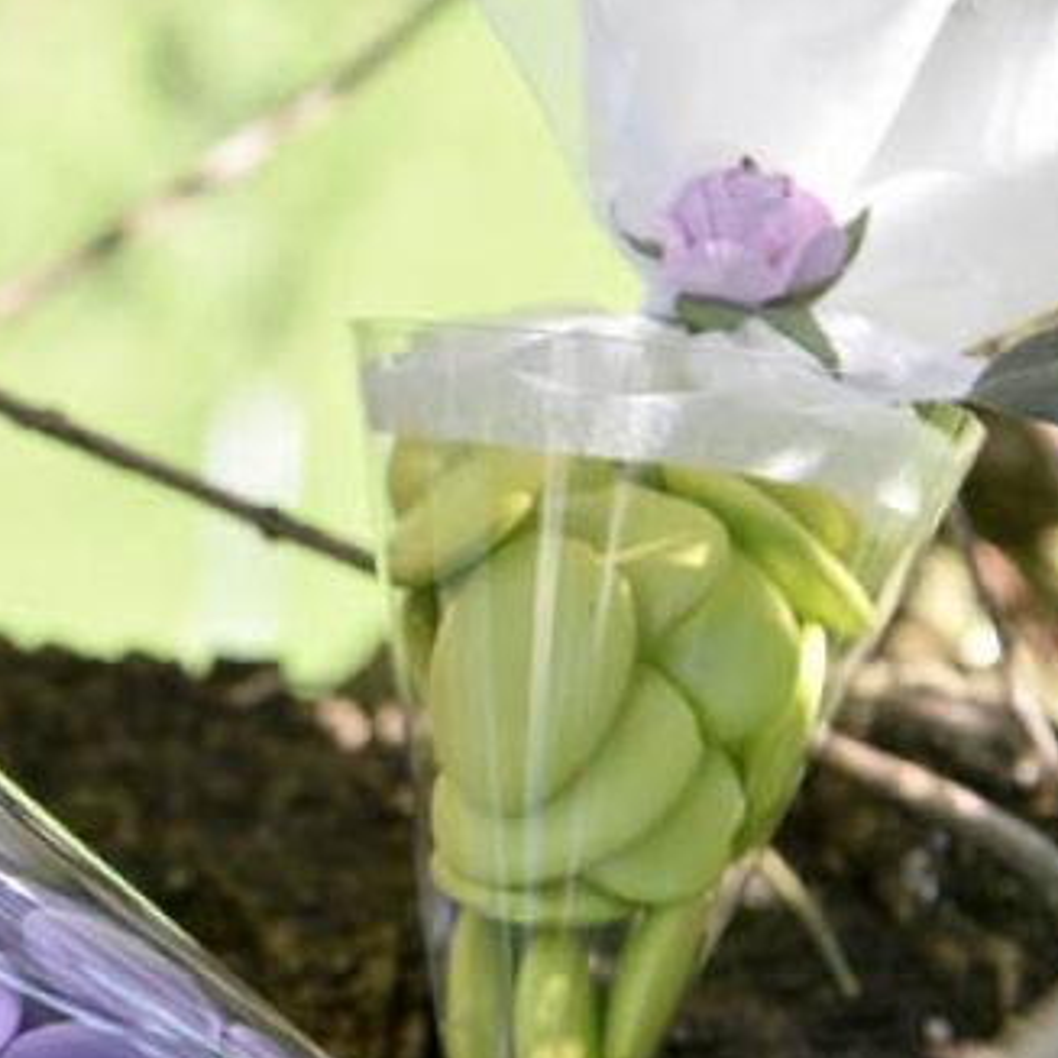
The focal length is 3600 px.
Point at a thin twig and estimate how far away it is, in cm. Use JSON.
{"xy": [76, 260], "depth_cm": 47.4}
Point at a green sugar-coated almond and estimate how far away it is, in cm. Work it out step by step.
Pixel: (529, 671)
Edge pixels: (483, 807), (571, 538)
Size in pixels = √((571 − 483)² + (807 − 538)²) = 283 px
Physical size ≈ 2.7 cm
Depth = focal length × physical size / size in pixels = 3600 × 2.7 / 283 = 34.3 cm
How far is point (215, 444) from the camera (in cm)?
56.7
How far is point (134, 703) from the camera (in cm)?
43.9
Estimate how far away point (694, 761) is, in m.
0.34
